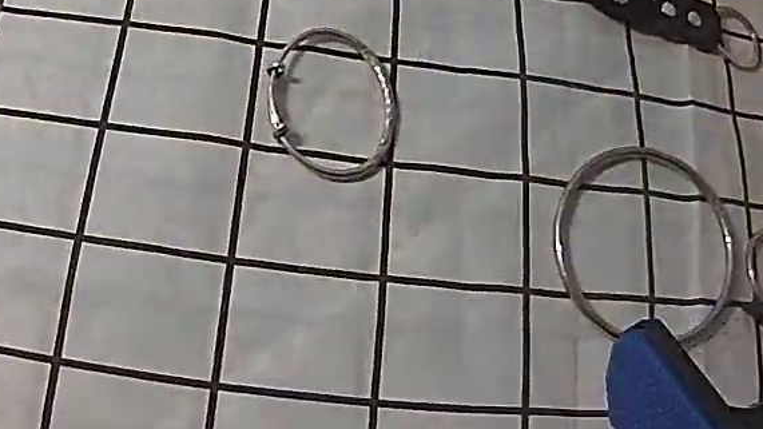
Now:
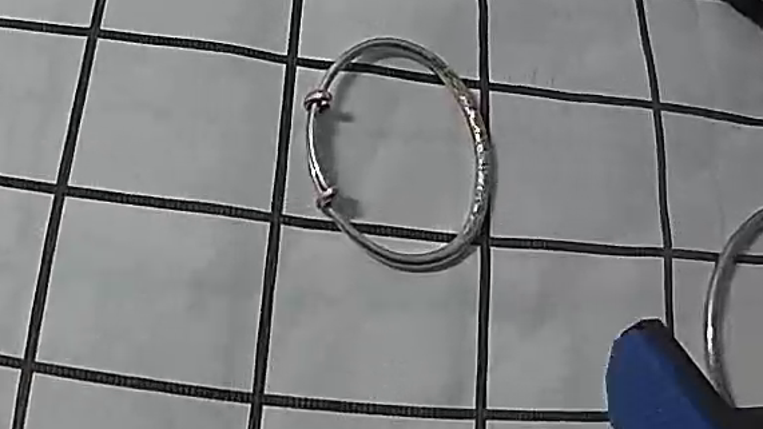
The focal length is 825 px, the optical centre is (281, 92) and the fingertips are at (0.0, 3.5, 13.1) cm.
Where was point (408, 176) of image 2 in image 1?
[336, 120]
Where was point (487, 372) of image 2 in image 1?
[388, 251]
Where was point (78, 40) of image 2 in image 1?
[112, 28]
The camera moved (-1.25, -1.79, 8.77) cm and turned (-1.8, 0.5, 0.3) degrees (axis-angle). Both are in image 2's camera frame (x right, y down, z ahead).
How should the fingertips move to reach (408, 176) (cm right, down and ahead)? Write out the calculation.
Same point in image 1: (336, 120)
Lens distortion: small
With the camera's turn undone = (336, 120) rotated by (1.8, -0.5, -0.3) degrees = (329, 94)
Shift in y = 94 − 176 = -82 px
Pixels from centre = 94 − 92 = 2 px
Depth = (focal length × move down − pixels from centre × move ahead) / shift = (825 × (-1.79) − 2 × 8.77) / (-82) = (-1476.75 − 17.54) / (-82) = -1494.29 / (-82) = 18.2 cm
Right of the camera = (x − centre x) × depth / focal length = (408 − 281) × 18.2 / 825 = 2.8 cm
Down from the camera = (y − centre y) × depth / focal length = (176 − 92) × 18.2 / 825 = 1.9 cm
From the fingertips = (right, down, depth) − fingertips = (2.8, 1.9, 18.2) − (0.0, 3.5, 13.1) = (2.8, -1.6, 5.1) cm
Between the fingers? no
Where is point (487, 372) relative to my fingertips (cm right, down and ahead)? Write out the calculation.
Same point in image 1: (388, 251)
Lens distortion: too large to triangulate
Estimated depth ≈ 16.1 cm
Right of the camera ≈ 4.3 cm
Down from the camera ≈ 5.8 cm
From the fingertips = (right, down, depth) − fingertips = (4.3, 5.8, 16.1) − (0.0, 3.5, 13.1) = (4.3, 2.3, 3.0) cm
Between the fingers? no
